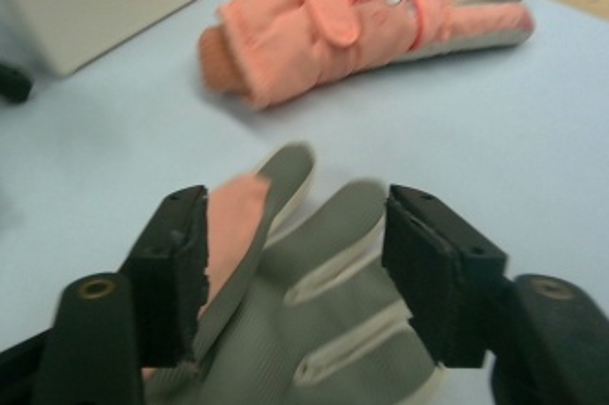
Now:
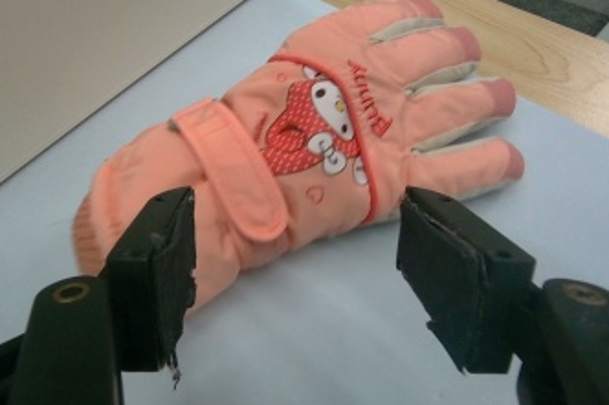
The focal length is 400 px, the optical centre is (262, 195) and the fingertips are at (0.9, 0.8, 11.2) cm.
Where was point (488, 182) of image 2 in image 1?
[505, 27]
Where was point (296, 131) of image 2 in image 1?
out of view
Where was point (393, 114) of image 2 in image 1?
out of view
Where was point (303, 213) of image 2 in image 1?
[369, 31]
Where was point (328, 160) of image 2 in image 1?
out of view
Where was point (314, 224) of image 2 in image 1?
[376, 41]
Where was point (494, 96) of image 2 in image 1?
out of view
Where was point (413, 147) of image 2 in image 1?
[451, 0]
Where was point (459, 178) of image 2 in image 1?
[484, 22]
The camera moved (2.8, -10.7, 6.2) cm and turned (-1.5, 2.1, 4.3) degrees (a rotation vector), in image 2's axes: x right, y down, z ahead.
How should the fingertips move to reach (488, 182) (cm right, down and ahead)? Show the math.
Match in image 1: (505, 27)
Lens distortion: small
Corrected for the turn = (505, 27) rotated by (1.5, -2.1, -4.3) degrees = (475, 1)
Parallax in y = 1 − 182 = -181 px
Pixels from centre = 1 − 195 = -194 px
Depth = (focal length × move down − pixels from centre × move ahead) / parallax = (400 × (-10.7) − (-194) × 6.2) / (-181) = (-4280 − (-1202.8)) / (-181) = -3077.2 / (-181) = 17.0 cm
Right of the camera = (x − centre x) × depth / focal length = (488 − 262) × 17.0 / 400 = 9.6 cm
Down from the camera = (y − centre y) × depth / focal length = (182 − 195) × 17.0 / 400 = -0.6 cm
From the fingertips = (right, down, depth) − fingertips = (9.6, -0.6, 17.0) − (0.9, 0.8, 11.2) = (8.7, -1.4, 5.8) cm
Between the fingers? no
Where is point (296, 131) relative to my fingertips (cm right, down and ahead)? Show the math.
Match in image 1: out of view, so can't triangulate
Depth by eye ≈ 15.9 cm
Right of the camera = (x − centre x) × depth / focal length = (296 − 262) × 15.9 / 400 = 1.4 cm
Down from the camera = (y − centre y) × depth / focal length = (131 − 195) × 15.9 / 400 = -2.5 cm
From the fingertips = (right, down, depth) − fingertips = (1.4, -2.5, 15.9) − (0.9, 0.8, 11.2) = (0.5, -3.3, 4.7) cm
Between the fingers? no
